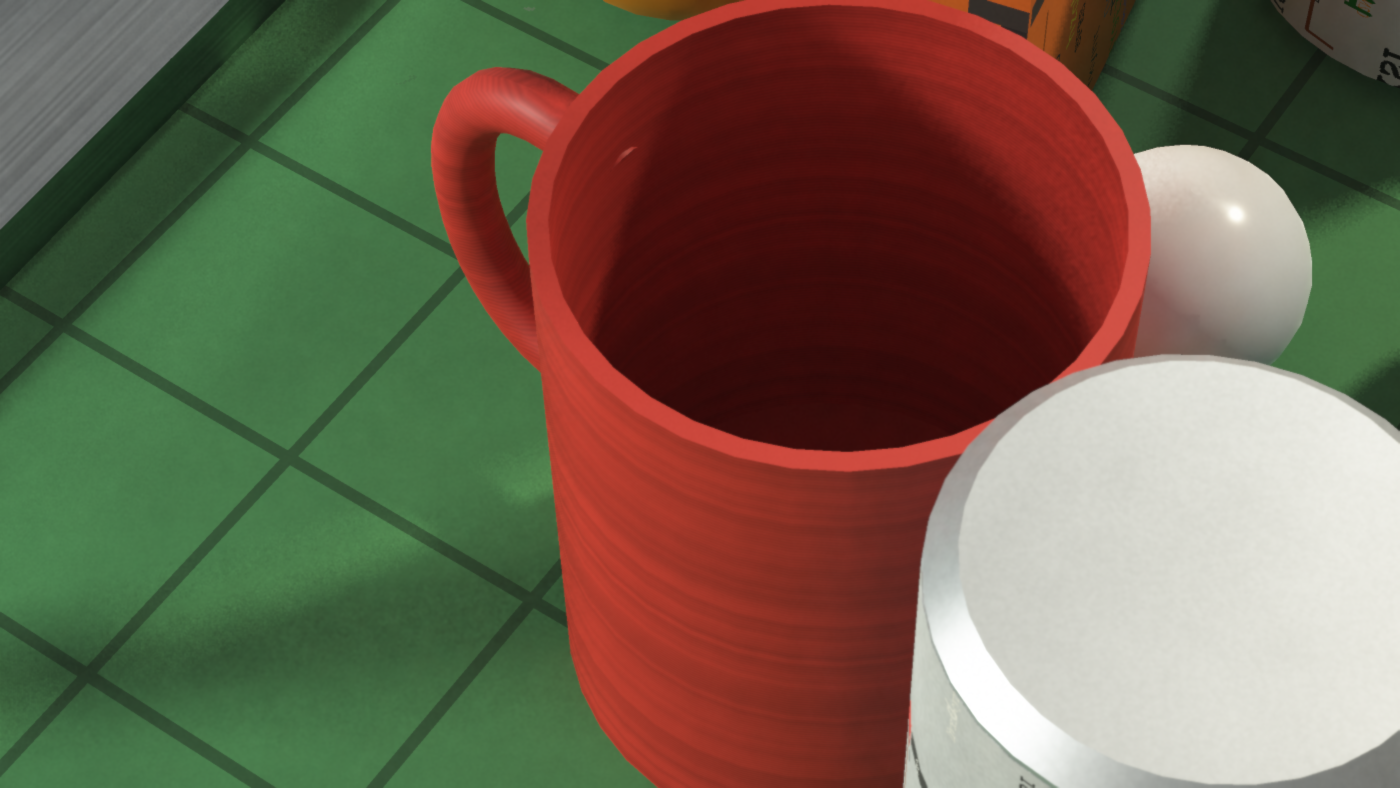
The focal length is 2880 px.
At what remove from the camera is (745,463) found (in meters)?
0.367

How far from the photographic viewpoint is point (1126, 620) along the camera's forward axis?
0.326 metres

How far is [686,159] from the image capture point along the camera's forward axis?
431 mm

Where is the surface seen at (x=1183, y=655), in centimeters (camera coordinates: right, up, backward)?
(5.4, -2.9, -32.3)

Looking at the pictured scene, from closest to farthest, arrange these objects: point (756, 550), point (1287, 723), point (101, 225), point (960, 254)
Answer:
point (1287, 723)
point (756, 550)
point (960, 254)
point (101, 225)

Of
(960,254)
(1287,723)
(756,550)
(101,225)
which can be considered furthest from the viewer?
(101,225)

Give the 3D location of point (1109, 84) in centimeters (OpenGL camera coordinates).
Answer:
(7.7, 5.8, -53.9)

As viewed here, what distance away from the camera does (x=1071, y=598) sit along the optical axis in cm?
32.8

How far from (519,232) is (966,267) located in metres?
0.102

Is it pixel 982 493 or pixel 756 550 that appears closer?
pixel 982 493

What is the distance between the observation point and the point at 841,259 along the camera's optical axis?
460 mm

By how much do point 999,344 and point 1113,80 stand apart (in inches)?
3.93

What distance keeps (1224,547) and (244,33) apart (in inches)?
10.84

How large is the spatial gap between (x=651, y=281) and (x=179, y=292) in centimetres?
10.8

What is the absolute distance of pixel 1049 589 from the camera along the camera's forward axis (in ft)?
1.079

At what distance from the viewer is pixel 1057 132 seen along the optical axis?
0.410 meters

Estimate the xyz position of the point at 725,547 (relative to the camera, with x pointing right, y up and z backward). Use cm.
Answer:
(0.3, -2.1, -38.5)

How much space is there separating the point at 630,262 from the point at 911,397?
2.70 inches

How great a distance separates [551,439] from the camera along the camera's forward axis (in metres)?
0.413

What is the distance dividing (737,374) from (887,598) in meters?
0.097

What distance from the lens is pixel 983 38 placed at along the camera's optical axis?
0.409 m

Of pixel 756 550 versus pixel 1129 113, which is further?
pixel 1129 113
